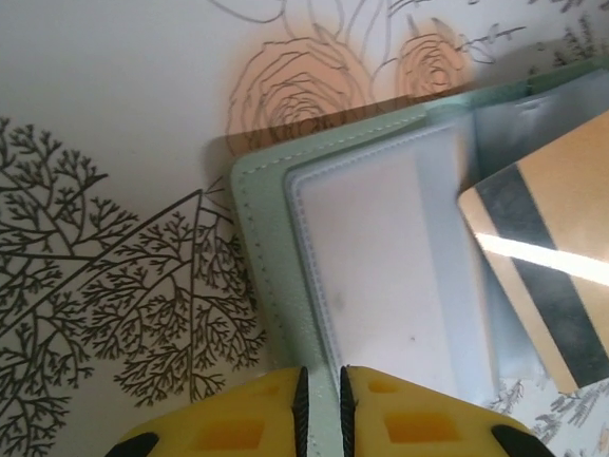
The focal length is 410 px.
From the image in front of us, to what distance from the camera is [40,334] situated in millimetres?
75

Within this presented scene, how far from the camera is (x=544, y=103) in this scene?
121 millimetres

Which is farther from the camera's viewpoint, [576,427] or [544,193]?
[576,427]

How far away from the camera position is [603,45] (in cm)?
15.4

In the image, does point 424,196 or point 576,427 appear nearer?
point 424,196

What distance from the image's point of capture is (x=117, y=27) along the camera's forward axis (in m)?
0.073

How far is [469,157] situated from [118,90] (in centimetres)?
9.3

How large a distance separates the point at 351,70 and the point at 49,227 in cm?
7.3

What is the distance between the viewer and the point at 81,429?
0.081 metres

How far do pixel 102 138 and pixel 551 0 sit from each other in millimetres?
144

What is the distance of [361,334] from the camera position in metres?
0.106

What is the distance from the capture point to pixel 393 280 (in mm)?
109

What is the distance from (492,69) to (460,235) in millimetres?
53

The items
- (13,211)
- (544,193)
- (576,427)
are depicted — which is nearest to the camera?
(13,211)

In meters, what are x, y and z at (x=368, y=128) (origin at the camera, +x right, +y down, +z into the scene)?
(0.016, -0.024, 0.100)

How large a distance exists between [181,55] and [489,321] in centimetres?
11.9

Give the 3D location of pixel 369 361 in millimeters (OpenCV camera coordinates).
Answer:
(17, 35, 108)

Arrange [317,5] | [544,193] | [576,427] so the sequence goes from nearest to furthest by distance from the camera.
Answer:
1. [317,5]
2. [544,193]
3. [576,427]

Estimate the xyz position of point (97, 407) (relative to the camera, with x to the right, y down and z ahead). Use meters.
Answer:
(-0.041, 0.036, 0.082)

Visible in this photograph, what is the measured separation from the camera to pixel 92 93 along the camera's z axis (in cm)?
7.3

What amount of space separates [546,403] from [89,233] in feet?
0.658

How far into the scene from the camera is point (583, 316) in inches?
4.80

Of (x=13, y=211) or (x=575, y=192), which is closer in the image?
(x=13, y=211)
